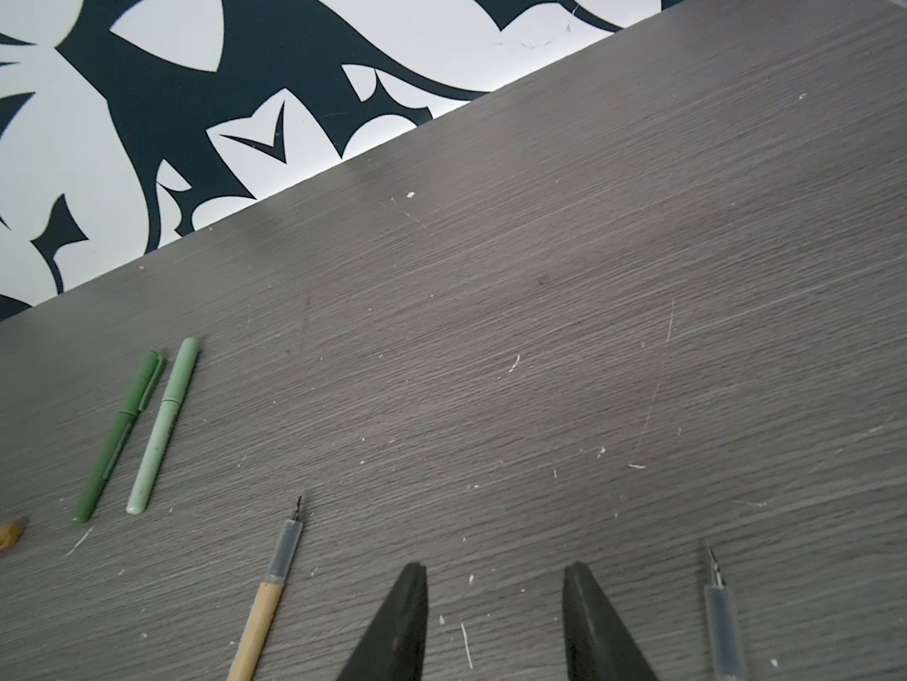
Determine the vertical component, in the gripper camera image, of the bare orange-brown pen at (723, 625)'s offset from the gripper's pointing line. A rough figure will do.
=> 7 centimetres down
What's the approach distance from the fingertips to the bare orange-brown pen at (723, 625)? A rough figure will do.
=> 3 centimetres
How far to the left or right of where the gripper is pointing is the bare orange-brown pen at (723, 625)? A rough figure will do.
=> 9 centimetres to the right
